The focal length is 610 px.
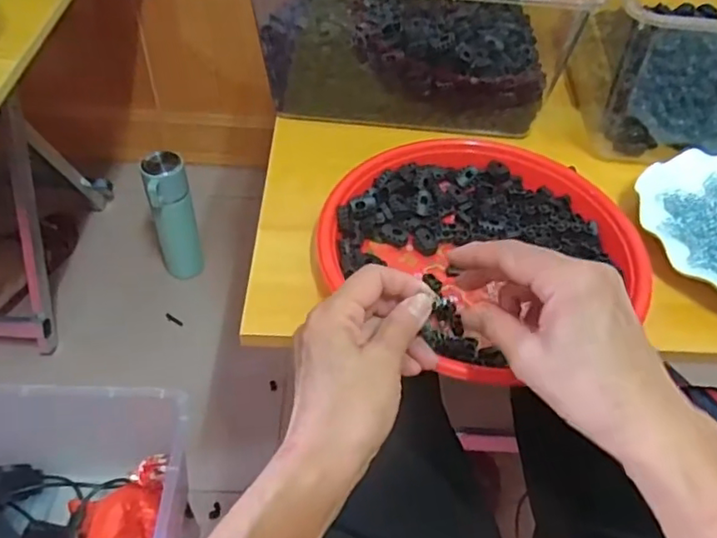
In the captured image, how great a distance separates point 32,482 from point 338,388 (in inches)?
19.20

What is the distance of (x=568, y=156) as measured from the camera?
0.58 meters

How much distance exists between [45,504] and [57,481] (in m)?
0.02

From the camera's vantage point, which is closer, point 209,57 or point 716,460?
point 716,460

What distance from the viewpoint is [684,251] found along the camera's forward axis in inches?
18.93

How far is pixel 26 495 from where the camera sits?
0.62 metres

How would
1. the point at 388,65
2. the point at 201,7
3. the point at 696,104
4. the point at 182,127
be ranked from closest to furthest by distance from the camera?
the point at 388,65 < the point at 696,104 < the point at 201,7 < the point at 182,127

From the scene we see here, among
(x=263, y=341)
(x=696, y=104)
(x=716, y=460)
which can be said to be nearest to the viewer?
(x=716, y=460)

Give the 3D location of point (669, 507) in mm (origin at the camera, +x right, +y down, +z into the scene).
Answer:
(145, 111, 284)

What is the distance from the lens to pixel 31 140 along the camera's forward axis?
3.262 ft

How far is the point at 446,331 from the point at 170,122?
0.98m

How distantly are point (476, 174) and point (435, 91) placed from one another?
8.7 cm

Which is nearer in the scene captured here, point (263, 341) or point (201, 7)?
point (263, 341)

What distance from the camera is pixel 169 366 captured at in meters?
0.99

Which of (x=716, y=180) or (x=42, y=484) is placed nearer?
(x=716, y=180)

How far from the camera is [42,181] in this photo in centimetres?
105.7

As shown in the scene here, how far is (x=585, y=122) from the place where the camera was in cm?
60.7

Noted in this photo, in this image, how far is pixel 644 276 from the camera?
443 millimetres

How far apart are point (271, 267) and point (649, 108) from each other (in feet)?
1.35

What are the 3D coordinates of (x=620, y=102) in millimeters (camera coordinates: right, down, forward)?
(236, -150, 548)

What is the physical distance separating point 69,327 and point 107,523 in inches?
22.46

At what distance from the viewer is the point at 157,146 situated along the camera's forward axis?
1246mm

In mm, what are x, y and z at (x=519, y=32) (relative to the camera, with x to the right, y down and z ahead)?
(162, -239, 613)
